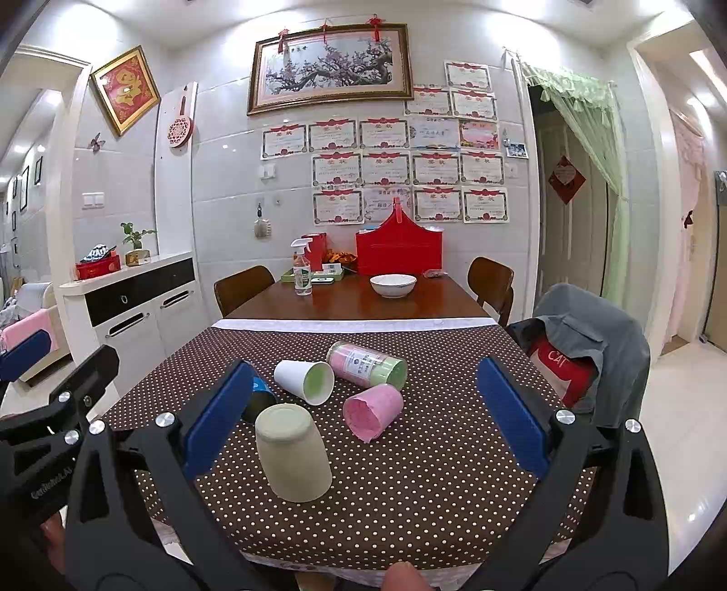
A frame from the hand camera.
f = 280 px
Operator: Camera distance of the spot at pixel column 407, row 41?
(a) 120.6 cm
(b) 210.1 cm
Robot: a
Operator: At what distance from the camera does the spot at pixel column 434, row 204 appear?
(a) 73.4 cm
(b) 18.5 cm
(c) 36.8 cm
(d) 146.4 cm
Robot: d
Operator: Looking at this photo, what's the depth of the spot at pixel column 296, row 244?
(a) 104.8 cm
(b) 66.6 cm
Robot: a
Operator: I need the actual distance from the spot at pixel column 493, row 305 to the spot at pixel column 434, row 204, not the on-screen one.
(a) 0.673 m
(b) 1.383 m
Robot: a
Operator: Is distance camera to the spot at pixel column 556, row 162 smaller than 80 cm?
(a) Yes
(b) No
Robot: b
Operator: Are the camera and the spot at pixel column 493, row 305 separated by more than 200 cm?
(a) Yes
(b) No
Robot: b
